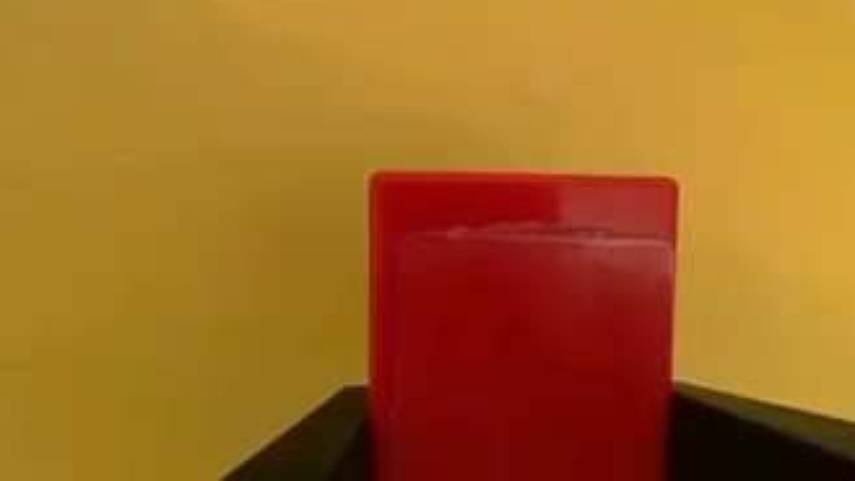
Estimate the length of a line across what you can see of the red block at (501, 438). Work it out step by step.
Real size: about 3.3 cm
Edges: (372, 438), (663, 438)
Size in pixels = 663 - 372 = 291 px
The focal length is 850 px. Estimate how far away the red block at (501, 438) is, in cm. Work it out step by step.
Depth = focal length * real size / size in pixels = 850 * 3.3 / 291 = 9.6 cm
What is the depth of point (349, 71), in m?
0.132
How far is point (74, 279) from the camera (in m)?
0.125
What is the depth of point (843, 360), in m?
0.166
